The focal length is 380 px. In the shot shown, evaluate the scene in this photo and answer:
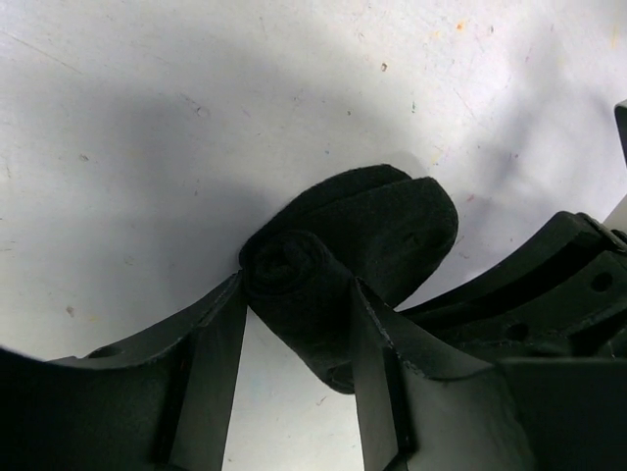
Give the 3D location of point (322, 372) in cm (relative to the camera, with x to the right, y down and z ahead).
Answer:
(0.5, 6.0, 17.0)

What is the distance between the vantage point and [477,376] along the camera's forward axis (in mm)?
40

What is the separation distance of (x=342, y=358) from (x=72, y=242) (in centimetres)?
10.9

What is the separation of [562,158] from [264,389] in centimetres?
24.7

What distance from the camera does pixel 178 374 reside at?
76 millimetres

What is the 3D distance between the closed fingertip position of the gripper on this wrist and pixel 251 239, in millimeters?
25

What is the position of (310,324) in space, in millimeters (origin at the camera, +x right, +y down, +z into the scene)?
(-1, 32, 143)

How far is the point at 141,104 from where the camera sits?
0.363 feet

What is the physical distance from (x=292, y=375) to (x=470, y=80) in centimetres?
17.0

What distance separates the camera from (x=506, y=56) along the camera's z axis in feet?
0.614

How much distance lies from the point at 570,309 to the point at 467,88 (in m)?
0.109

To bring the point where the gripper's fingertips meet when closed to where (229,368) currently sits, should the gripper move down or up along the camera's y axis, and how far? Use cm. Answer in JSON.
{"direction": "down", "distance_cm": 2.3}

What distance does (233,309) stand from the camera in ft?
0.406

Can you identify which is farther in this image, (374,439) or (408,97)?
(408,97)

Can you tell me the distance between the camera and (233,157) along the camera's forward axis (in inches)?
5.24

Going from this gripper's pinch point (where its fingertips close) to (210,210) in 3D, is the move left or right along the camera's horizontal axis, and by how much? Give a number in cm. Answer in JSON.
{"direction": "left", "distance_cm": 3.0}

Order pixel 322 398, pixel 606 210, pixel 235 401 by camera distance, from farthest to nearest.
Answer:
1. pixel 606 210
2. pixel 322 398
3. pixel 235 401

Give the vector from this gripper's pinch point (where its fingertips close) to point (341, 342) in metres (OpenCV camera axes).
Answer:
(0.018, 0.024, 0.003)

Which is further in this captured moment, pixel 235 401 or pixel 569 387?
pixel 235 401

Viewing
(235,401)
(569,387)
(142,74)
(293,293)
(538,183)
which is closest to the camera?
(569,387)

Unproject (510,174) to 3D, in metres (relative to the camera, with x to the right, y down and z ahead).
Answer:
(0.122, -0.039, 0.234)

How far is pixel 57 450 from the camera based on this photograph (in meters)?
0.046

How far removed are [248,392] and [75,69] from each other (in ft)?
0.499

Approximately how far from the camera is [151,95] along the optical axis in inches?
4.37

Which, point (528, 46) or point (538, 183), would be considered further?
point (538, 183)

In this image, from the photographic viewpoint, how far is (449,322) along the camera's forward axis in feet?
0.551

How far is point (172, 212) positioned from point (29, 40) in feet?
0.191
